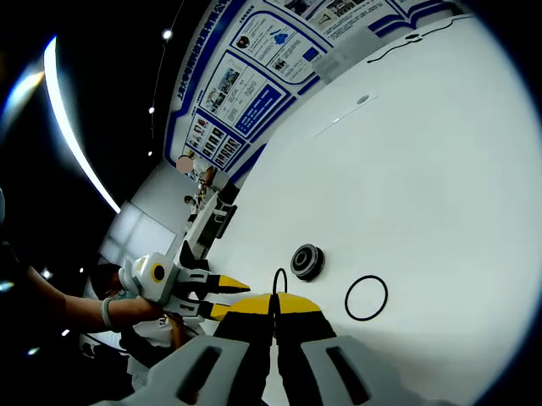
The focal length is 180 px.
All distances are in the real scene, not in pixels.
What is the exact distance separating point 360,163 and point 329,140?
0.532 ft

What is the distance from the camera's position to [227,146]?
306.7cm

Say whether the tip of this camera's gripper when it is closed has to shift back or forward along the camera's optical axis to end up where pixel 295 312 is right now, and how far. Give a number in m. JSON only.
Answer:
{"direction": "back", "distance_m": 0.046}

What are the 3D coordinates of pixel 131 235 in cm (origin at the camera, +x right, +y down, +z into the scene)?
(-353.6, 65.5, 337.4)

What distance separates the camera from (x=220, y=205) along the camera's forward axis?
2273 mm

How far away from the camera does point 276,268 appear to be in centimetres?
27.2

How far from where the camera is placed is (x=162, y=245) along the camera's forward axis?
378.1cm

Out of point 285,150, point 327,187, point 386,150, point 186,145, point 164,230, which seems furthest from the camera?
point 164,230

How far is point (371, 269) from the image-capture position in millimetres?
145

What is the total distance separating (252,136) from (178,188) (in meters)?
2.76

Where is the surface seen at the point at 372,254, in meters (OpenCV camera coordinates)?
(0.096, 0.044, 0.154)

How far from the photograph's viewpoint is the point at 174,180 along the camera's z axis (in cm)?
424.9

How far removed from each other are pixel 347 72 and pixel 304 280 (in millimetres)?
967

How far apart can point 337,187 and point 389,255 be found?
0.491 ft

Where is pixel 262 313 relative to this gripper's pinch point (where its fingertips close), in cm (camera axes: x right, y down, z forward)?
(-1.0, -1.0, -4.8)

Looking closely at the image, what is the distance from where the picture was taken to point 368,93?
348 millimetres

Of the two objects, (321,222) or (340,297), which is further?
(321,222)

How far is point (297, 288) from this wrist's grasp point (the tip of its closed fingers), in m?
0.10

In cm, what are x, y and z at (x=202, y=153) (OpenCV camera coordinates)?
(-149.3, -116.5, 340.8)

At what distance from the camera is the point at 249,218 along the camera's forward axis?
1.694 feet

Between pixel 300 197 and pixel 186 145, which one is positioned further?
pixel 186 145

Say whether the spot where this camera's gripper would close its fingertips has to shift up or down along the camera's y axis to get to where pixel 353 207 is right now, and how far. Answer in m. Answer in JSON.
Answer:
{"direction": "up", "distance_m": 0.064}

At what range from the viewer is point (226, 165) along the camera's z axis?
352.8 centimetres

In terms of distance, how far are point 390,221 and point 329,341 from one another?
0.482 ft

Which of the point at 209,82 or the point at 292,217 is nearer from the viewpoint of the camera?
the point at 292,217

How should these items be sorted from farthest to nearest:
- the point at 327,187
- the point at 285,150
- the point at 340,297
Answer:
the point at 285,150, the point at 327,187, the point at 340,297

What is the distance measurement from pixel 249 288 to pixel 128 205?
4.97m
